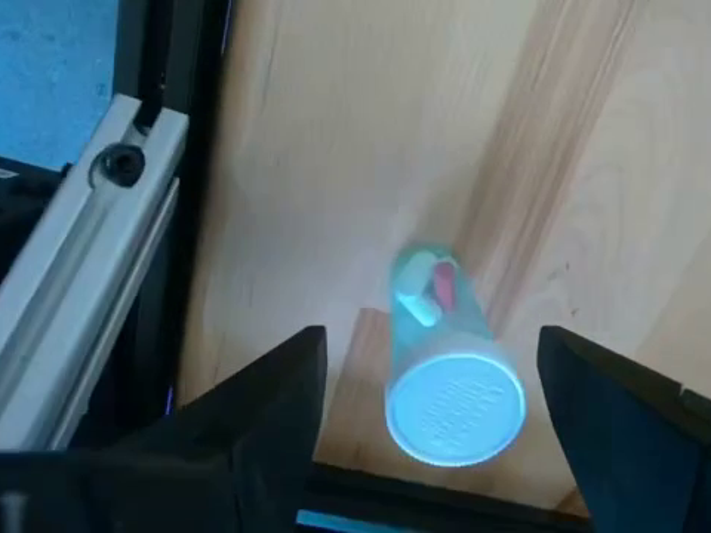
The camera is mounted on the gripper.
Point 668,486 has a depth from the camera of 0.06 m.
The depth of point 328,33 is 0.13 m.
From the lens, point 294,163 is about 0.14 m away.
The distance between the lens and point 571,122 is 0.13 m.
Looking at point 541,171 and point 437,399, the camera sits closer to point 437,399.
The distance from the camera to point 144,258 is 0.13 m.
